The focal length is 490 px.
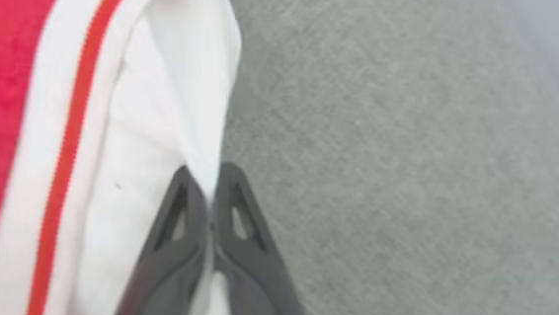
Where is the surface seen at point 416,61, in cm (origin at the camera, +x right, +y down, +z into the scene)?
(5.0, -3.6, 18.7)

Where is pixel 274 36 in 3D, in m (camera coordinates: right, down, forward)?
(-0.002, -0.039, 0.157)

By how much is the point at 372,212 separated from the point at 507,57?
92 mm

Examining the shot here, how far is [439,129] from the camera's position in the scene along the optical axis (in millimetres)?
193

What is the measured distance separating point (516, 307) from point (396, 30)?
0.13m

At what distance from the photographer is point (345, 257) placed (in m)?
0.17

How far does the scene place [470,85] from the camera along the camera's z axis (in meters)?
0.20

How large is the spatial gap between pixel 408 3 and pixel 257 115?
2.98 inches

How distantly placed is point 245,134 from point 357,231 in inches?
2.18

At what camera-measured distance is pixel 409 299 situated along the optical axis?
0.19 meters

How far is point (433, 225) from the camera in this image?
0.634 feet

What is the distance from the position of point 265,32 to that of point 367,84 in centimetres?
4.3

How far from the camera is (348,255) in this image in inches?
6.89

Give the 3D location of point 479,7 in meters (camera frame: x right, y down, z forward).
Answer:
(0.079, -0.060, 0.204)

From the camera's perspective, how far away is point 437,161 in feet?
0.63

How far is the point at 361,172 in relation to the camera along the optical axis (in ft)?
0.58

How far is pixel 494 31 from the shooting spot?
0.684 feet

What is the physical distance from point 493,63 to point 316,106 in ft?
0.28
